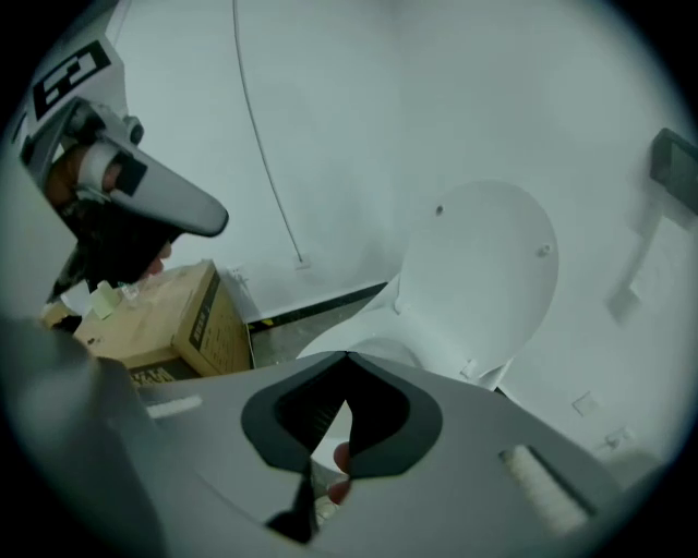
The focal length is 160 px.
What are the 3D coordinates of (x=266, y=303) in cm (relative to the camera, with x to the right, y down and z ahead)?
(-47.5, 15.5, 87.5)

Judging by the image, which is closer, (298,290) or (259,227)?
(259,227)

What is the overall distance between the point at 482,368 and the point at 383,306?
31.8cm

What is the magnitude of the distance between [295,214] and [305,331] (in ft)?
2.164

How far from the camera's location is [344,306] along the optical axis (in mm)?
1106

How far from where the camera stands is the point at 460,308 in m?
0.339

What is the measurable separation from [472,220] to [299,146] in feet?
2.260

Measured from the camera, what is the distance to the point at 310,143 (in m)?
0.573

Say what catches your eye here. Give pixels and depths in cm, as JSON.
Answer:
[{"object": "lid", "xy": [480, 273], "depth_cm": 29.6}]

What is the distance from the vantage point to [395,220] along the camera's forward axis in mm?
935

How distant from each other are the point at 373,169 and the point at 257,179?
0.546 metres

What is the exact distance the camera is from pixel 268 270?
2.598 feet

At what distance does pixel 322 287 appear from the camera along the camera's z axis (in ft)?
3.236

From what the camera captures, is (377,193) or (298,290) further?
(298,290)

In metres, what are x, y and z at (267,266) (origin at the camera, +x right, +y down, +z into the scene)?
(-0.414, -0.050, 0.778)

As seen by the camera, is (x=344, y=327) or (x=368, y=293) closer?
(x=344, y=327)

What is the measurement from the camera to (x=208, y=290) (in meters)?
0.475

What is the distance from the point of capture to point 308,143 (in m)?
0.570
